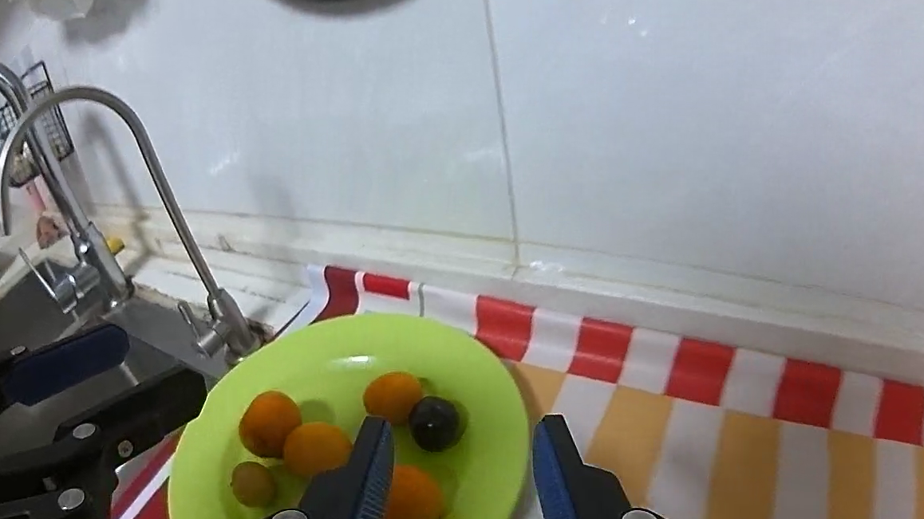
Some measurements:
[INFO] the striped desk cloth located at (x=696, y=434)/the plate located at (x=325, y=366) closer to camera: striped desk cloth
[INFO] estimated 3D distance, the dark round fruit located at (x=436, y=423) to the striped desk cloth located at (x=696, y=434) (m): 0.149
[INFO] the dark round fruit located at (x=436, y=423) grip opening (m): 0.029
